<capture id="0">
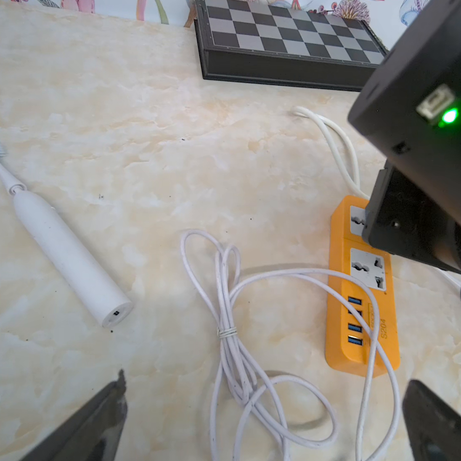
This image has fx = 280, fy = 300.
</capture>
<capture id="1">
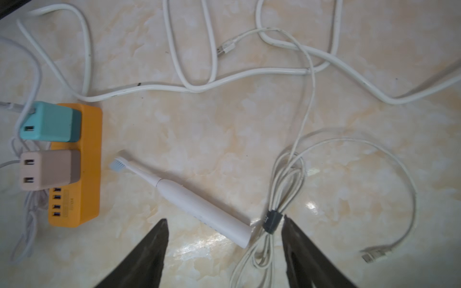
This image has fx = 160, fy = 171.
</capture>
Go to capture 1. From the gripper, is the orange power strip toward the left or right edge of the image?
left

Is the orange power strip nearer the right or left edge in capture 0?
right

